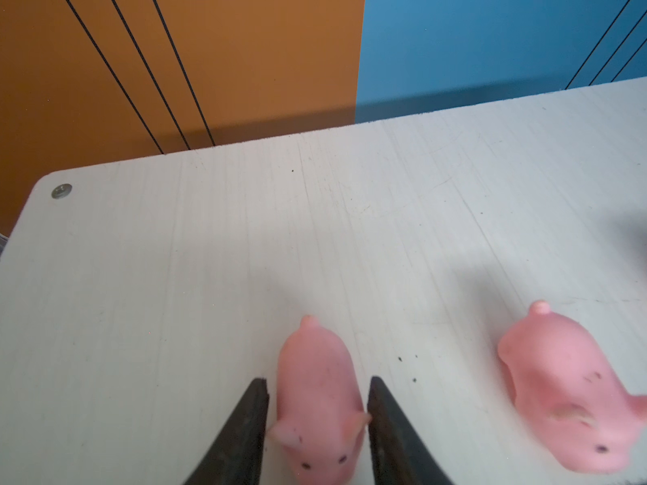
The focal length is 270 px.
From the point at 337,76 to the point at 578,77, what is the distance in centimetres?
36.0

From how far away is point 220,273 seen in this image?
13.9 cm

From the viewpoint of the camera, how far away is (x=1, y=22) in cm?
23.5

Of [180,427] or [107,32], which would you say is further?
[107,32]

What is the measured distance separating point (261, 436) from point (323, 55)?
0.34 meters

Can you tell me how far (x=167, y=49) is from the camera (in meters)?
0.28

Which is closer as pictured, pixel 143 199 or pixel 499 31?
pixel 143 199

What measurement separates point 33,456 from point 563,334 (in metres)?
0.20

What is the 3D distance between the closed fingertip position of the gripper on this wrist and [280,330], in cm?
3.6

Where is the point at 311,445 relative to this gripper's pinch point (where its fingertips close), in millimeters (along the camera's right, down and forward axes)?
(0, 8, -13)

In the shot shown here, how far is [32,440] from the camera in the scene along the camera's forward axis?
105mm

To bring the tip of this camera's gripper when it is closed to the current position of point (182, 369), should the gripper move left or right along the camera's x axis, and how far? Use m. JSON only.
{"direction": "left", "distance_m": 0.058}

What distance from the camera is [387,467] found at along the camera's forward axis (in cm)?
7.4

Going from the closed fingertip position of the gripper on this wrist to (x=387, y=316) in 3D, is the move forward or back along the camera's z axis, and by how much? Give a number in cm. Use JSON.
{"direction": "forward", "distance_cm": 3.3}

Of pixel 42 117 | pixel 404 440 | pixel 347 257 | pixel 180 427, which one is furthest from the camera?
pixel 42 117

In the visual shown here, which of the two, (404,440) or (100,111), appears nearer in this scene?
(404,440)

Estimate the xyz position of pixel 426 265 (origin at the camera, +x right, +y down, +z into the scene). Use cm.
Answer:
(5.2, 1.1, 13.9)

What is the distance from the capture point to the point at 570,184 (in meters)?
0.16

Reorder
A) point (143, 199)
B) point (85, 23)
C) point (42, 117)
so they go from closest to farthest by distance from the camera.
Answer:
point (143, 199) < point (85, 23) < point (42, 117)

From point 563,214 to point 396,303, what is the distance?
109 mm

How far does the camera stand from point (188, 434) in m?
0.11

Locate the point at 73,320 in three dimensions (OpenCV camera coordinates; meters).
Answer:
(-0.121, 0.035, 0.129)

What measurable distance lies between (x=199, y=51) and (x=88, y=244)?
235 millimetres

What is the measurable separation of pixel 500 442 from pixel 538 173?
0.14 m

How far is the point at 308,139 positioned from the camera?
0.616 feet

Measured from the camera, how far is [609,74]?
404 mm

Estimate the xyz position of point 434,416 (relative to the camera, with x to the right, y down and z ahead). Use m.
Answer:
(0.043, 0.063, 0.108)
